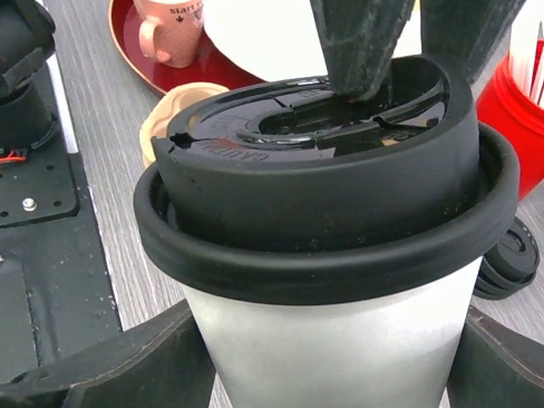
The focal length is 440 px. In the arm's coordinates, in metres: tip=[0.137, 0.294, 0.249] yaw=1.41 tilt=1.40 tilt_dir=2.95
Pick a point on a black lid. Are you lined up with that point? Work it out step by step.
Black lid: at (292, 279)
Spot straight below the gripper: (329, 304)
Gap right in the picture ≈ -0.020 m
Gap up in the picture ≈ -0.028 m, ignoring height (the point only appears above the landing spot because of the viewpoint)
Picture right, in the arm's axes = (cos(yaw), sin(yaw)) = (cos(1.41), sin(1.41)) = (0.160, 0.987)
Picture up, in the arm's axes = (-sin(yaw), cos(yaw)) = (-0.987, 0.160)
Move = gap right × picture right + gap up × picture up = -0.020 × (0.160, 0.987) + (-0.028) × (-0.987, 0.160) = (0.024, -0.024) m
Target = tip + move = (0.137, 0.294) + (0.024, -0.024) = (0.161, 0.270) m
Distance to move = √(0.024² + (-0.024)²) = 0.034 m
Lined up (within 0.02 m)? 0.034 ≥ 0.02, so no
